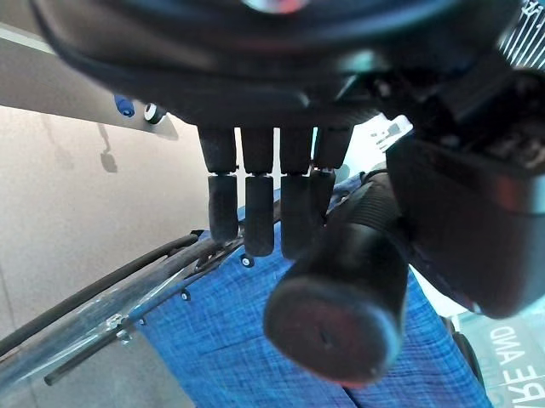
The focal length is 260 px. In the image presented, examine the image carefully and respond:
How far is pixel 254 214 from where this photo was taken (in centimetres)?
12.5

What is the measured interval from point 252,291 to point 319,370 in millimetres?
241

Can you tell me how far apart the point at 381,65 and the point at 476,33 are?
0.052ft

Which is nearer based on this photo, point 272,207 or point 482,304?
point 482,304

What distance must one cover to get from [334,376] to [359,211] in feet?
0.164

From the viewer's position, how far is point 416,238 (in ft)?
0.233

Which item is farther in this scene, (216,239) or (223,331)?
(223,331)

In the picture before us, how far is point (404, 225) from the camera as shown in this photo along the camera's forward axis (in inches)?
3.10

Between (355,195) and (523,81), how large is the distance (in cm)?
7.1

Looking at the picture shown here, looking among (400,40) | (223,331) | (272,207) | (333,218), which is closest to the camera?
(400,40)

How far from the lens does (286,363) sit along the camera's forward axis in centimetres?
29.9

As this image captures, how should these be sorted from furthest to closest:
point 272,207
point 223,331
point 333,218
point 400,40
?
point 223,331 → point 272,207 → point 333,218 → point 400,40

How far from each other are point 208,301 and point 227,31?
33.5 centimetres

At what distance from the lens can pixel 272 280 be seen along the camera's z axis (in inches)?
10.81

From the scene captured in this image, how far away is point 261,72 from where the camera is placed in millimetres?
52

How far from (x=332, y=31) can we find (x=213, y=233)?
0.104 meters

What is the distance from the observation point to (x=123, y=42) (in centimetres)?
4.6

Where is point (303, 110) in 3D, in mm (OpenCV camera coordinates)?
(5, -27, 69)

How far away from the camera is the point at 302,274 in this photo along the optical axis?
0.201 ft

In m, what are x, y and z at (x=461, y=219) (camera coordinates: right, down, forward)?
(0.038, 0.001, 0.055)

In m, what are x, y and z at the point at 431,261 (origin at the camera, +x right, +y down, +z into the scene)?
(0.040, 0.013, 0.070)

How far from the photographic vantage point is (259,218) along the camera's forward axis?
12.4 cm
